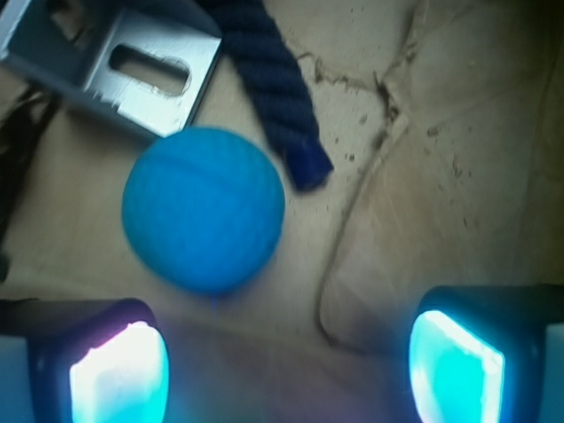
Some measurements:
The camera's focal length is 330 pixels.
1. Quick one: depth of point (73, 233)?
That's 9.7 centimeters.
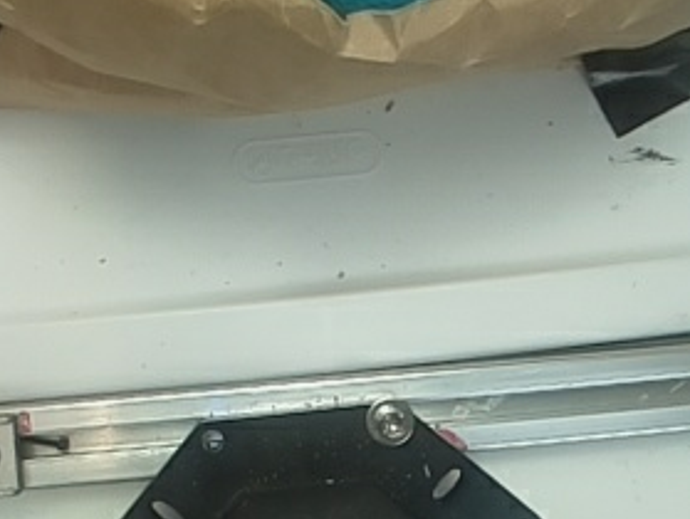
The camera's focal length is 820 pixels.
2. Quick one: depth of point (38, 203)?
That's 27.9 centimeters.
